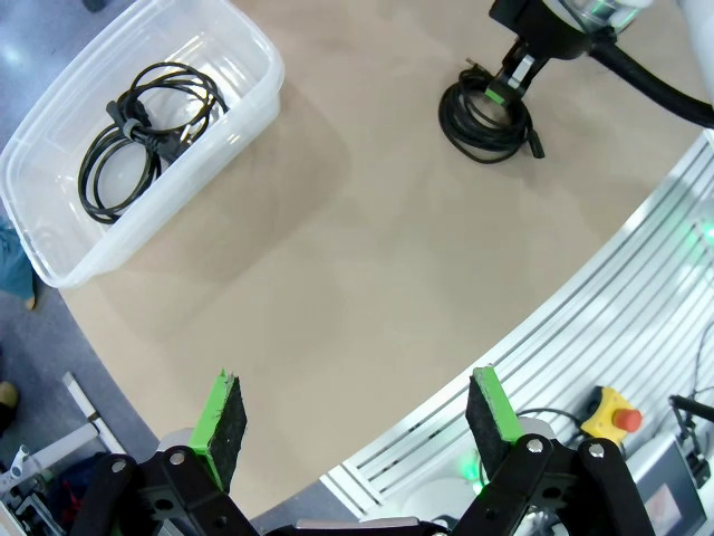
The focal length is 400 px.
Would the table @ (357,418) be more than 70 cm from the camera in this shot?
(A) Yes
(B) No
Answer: B
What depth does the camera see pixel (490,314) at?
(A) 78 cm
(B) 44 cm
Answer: B
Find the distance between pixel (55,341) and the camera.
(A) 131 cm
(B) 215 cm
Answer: A
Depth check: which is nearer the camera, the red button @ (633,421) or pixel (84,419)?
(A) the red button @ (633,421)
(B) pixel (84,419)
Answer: A
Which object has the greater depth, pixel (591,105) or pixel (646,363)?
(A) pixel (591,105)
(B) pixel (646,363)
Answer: B
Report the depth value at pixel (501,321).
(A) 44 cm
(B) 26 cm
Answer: A
